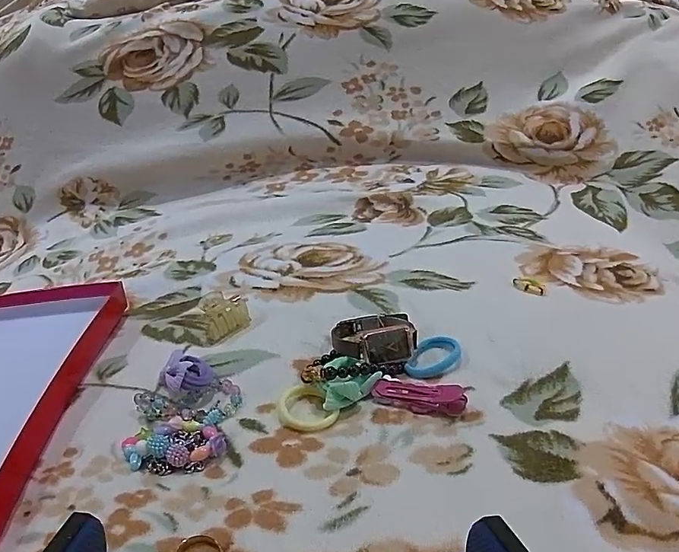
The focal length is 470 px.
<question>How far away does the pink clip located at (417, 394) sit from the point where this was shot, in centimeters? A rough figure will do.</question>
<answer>27 cm</answer>
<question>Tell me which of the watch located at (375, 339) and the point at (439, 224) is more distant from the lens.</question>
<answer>The point at (439, 224)</answer>
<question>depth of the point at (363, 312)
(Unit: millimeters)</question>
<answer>372 mm</answer>
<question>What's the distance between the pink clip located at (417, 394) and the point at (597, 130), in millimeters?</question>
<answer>527 mm</answer>
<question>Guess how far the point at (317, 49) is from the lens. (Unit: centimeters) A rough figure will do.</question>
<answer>63 cm</answer>
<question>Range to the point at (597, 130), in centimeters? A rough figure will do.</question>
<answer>57 cm</answer>
